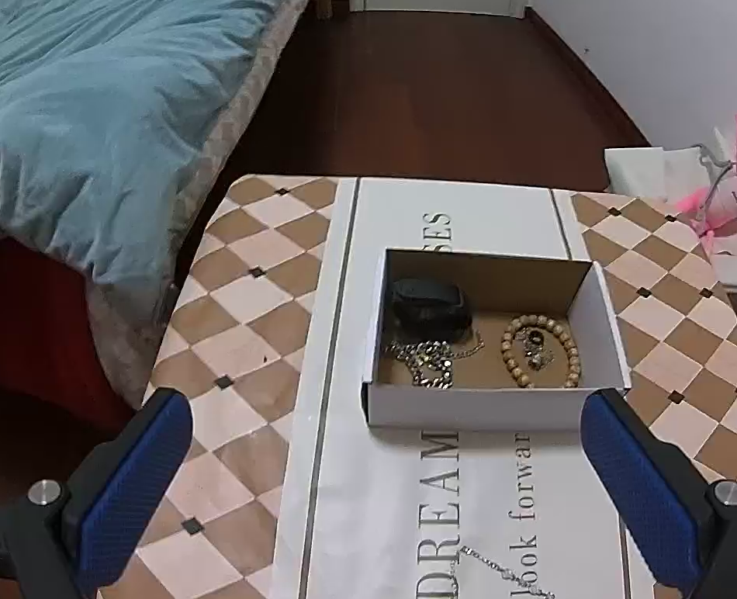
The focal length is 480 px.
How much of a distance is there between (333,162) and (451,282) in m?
1.005

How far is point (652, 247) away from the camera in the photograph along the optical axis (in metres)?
0.468

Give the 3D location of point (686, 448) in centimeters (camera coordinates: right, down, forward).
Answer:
(26.4, 13.3, 32.3)

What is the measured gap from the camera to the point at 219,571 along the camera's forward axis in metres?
0.281

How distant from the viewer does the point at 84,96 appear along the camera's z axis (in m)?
0.394

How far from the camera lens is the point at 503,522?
303mm

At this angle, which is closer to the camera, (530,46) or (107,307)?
(107,307)

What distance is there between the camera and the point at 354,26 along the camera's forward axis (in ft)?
6.601

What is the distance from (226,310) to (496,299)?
0.239 meters

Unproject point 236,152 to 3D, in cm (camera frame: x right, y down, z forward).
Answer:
(-40.1, -43.5, 134.8)

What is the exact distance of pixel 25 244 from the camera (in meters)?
0.384

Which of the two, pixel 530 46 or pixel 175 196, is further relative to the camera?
pixel 530 46

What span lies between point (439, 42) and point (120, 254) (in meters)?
1.936

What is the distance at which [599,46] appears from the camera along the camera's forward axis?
1.477m

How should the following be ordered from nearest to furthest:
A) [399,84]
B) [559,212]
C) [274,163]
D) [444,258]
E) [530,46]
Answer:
1. [444,258]
2. [559,212]
3. [274,163]
4. [399,84]
5. [530,46]

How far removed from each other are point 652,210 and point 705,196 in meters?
0.500

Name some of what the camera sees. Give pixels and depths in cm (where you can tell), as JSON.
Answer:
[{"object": "open white cardboard box", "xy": [489, 413], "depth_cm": 32.0}, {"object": "desk", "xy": [256, 269], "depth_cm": 45.3}, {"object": "wooden bead bracelet", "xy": [543, 351]}, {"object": "heavy silver chain", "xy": [430, 358]}, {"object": "thin silver chain", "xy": [493, 595]}, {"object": "dark watch", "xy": [430, 304], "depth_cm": 36.8}]

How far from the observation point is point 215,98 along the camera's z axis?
1.875ft
